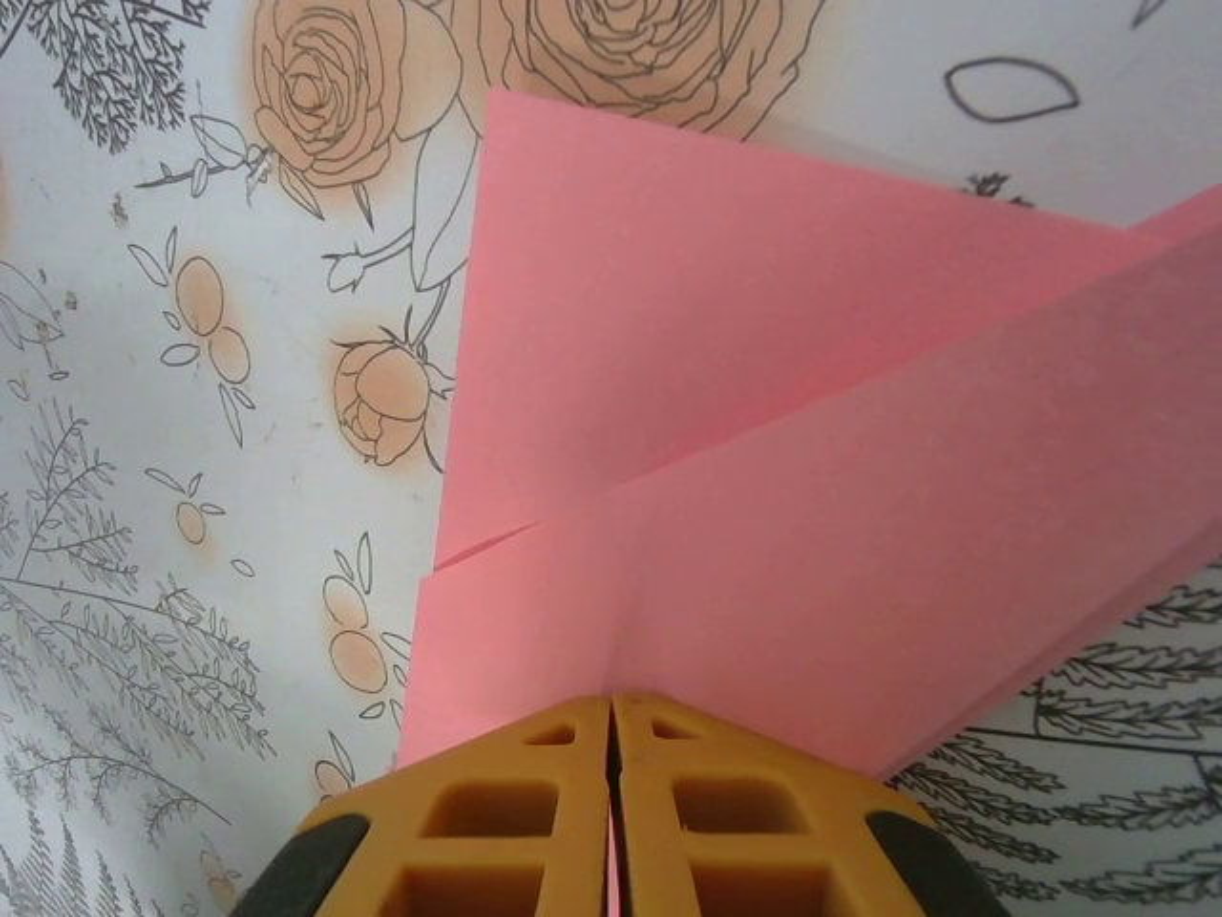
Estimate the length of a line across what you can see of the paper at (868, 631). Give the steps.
True size ≈ 3.5 cm
Edge pixels: (779, 421), (920, 751)
Size in pixels = √((920 − 779)² + (751 − 421)²) = 359 px
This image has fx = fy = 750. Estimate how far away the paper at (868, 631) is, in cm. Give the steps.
Depth = focal length × true size / size in pixels = 750 × 3.5 / 359 = 7.3 cm
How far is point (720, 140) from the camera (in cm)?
6.8
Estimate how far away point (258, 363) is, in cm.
11.1
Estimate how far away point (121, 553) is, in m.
0.15
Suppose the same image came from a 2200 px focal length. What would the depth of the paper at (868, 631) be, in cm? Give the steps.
Depth = focal length × true size / size in pixels = 2200 × 3.5 / 359 = 21.4 cm
